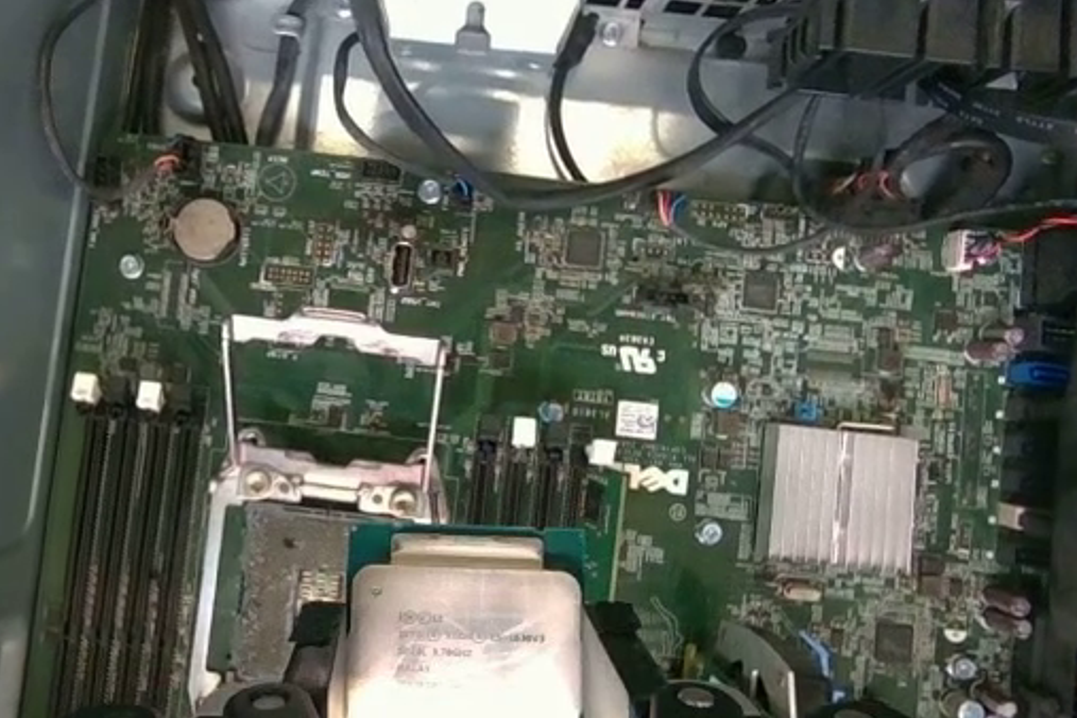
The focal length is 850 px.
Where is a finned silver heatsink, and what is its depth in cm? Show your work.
Position in the image: (838, 487)
Endpoints: (762, 493), (915, 504)
Size in the image = √((915 - 762)² + (504 - 493)²) = 153 px
Physical size ≈ 4.6 cm
Distance from the camera = focal length · physical size / size in the image = 850 · 4.6 / 153 = 25.6 cm
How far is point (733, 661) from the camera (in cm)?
23.1
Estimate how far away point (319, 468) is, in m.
0.257
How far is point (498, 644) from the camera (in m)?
0.155
